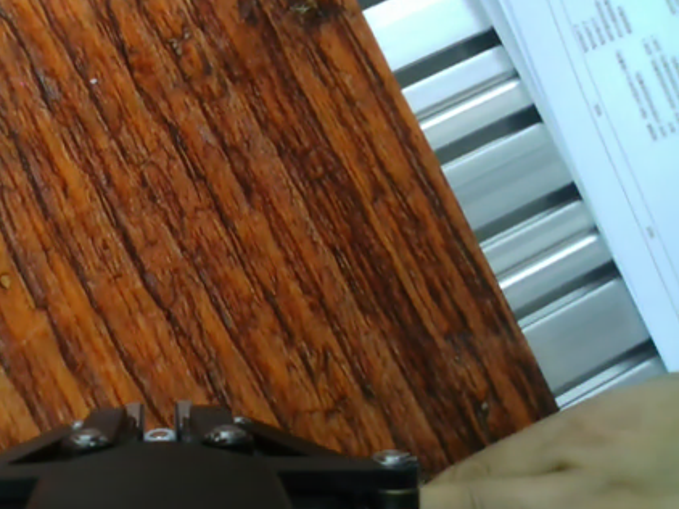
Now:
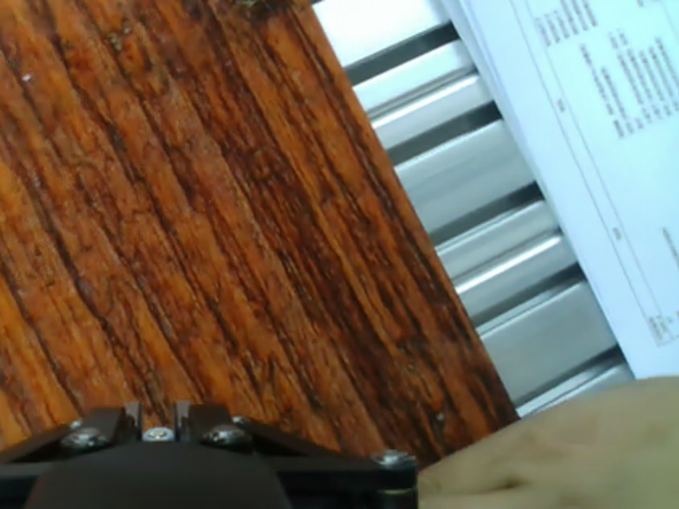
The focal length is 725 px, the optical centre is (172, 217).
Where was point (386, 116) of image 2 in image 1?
[434, 119]
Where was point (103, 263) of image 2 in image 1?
[167, 257]
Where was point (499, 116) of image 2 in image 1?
[539, 119]
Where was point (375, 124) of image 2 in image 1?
[423, 126]
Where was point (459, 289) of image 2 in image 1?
[502, 284]
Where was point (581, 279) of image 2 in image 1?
[616, 276]
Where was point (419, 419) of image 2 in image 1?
[464, 408]
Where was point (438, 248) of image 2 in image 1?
[483, 245]
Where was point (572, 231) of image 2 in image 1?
[607, 229]
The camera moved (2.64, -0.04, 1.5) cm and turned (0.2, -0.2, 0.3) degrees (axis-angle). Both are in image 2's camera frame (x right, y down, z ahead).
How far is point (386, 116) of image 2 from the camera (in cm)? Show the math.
Match in image 1: (434, 119)
Lens distortion: small
With the camera's turn undone = (434, 119) rotated by (-0.2, 0.2, -0.3) degrees = (436, 120)
Shift in x = 436 - 386 = 50 px
Pixels from centre = 436 - 172 = 264 px
Depth = (focal length * move right - pixels from centre * move ahead) / shift = (725 * 2.64 - 264 * 1.5) / 50 = (1914 - 396) / 50 = 1518 / 50 = 30.4 cm
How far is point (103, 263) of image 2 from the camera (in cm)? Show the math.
Match in image 1: (167, 257)
Lens distortion: small
With the camera's turn undone = (167, 257) rotated by (-0.2, 0.2, -0.3) degrees = (170, 260)
Shift in x = 170 - 103 = 67 px
Pixels from centre = 170 - 172 = -2 px
Depth = (focal length * move right - pixels from centre * move ahead) / shift = (725 * 2.64 - (-2) * 1.5) / 67 = (1914 - (-3)) / 67 = 1917 / 67 = 28.6 cm
